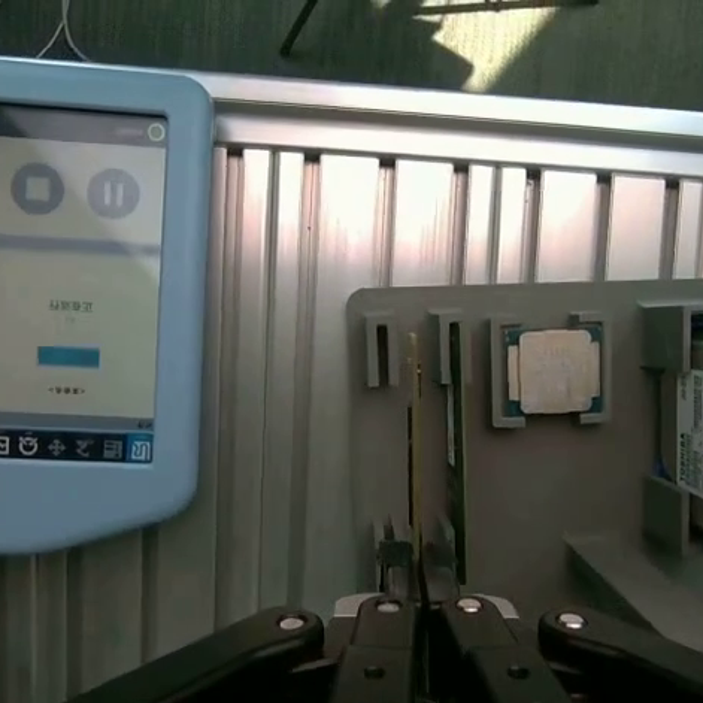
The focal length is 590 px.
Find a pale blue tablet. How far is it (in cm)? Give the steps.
Location: (61, 178)
Edges: (61, 64), (61, 547)
Span in the image = 547 - 64 = 483 px
Physical span: about 22.3 cm
Distance from the camera = focal length * physical span / span in the image = 590 * 22.3 / 483 = 27.2 cm
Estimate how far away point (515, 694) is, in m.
0.077
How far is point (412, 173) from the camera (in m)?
0.314
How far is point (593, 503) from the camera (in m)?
0.325
